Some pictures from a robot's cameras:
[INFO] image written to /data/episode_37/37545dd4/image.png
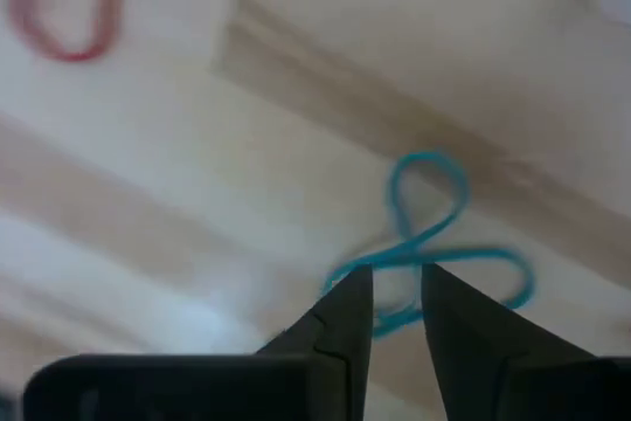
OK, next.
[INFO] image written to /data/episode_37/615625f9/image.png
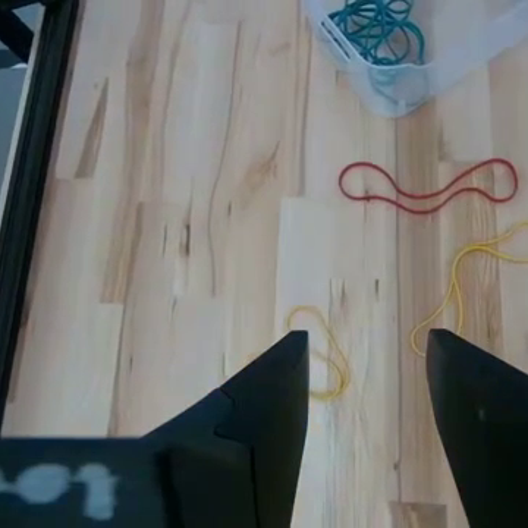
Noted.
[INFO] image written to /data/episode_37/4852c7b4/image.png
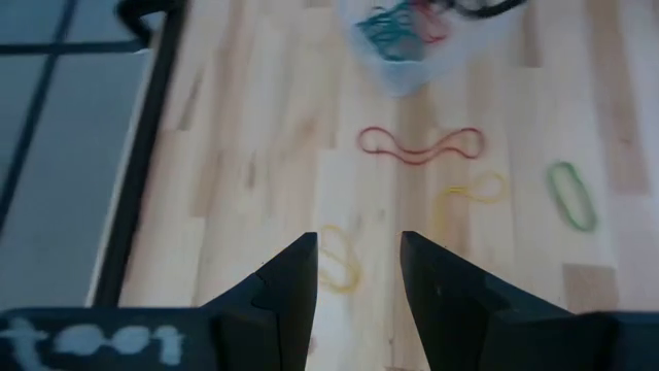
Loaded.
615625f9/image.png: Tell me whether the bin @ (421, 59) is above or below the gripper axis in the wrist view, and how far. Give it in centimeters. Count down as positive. -8.7
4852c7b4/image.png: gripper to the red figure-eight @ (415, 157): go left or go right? right
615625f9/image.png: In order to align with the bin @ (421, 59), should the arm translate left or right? right
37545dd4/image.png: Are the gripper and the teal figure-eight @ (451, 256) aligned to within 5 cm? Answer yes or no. Yes
